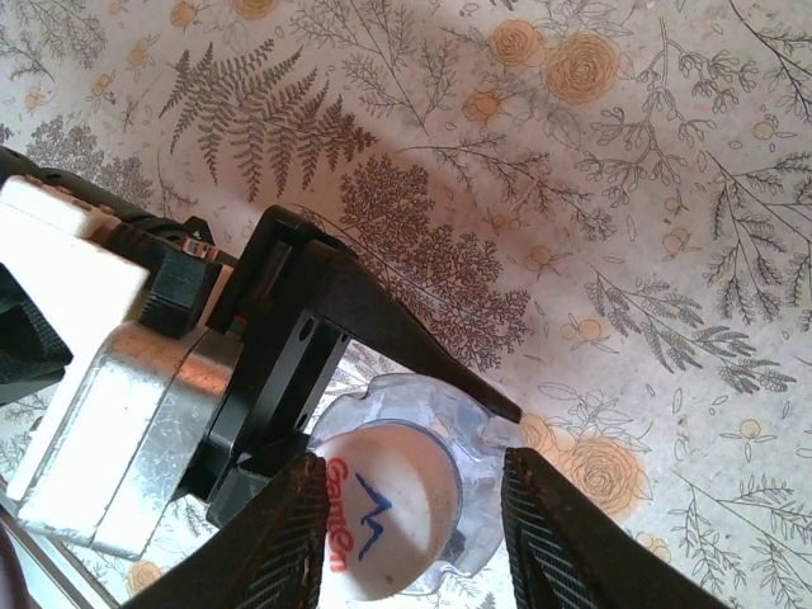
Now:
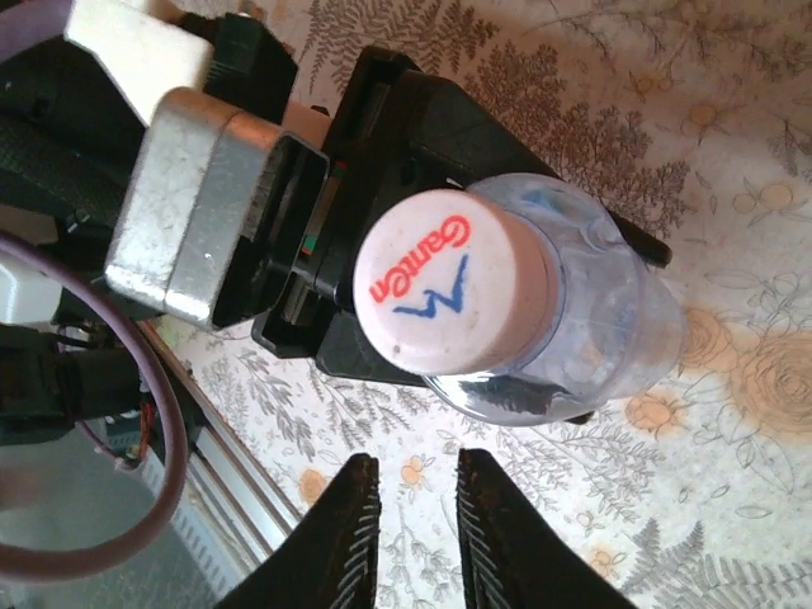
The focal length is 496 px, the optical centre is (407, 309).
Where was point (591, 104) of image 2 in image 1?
[455, 227]
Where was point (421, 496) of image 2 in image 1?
hidden
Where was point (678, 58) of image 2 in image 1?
[525, 205]
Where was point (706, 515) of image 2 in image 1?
hidden
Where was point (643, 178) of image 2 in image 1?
[494, 299]
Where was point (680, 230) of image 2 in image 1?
[521, 346]
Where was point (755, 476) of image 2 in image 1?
hidden
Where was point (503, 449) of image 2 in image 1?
hidden
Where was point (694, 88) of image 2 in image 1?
[536, 232]
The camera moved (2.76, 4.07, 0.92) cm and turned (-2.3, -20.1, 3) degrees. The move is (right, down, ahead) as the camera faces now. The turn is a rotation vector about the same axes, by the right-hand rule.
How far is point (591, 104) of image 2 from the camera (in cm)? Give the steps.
In image 1: (455, 227)
Lens distortion: small
Corrected for the turn = (455, 227) rotated by (2.3, 20.1, -3) degrees = (640, 189)
Disparity in y = 189 - 104 = 85 px
Pixels from centre = 189 - 309 = -120 px
Depth = (focal length · move down - pixels from centre · move ahead) / disparity = (496 · 4.07 - (-120) · 0.92) / 85 = (2018.72 - (-110.4)) / 85 = 2129.12 / 85 = 25.0 cm
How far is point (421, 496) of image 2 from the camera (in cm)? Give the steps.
In image 1: hidden, so can't triangulate
Estimated depth ≈ 30.3 cm
